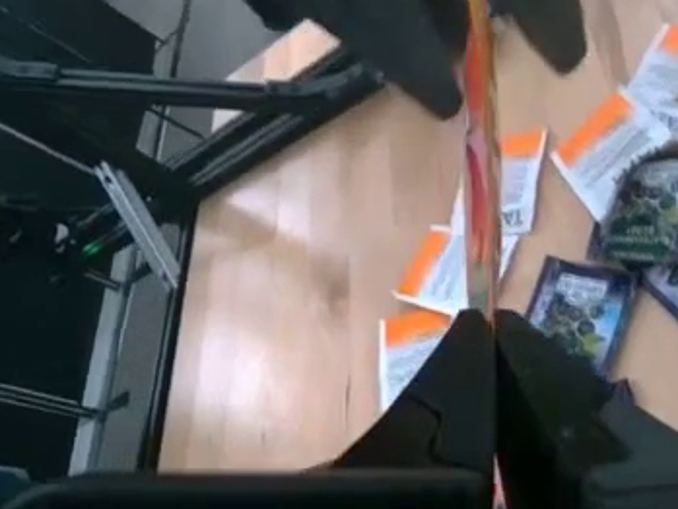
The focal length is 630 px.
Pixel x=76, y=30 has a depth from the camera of 123.8 in.
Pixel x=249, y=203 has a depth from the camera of 26.5 in.
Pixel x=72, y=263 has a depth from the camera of 35.0 in.
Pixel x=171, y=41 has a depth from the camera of 144.3 in.
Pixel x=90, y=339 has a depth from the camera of 104.8 in.
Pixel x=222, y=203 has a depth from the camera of 28.1 in.
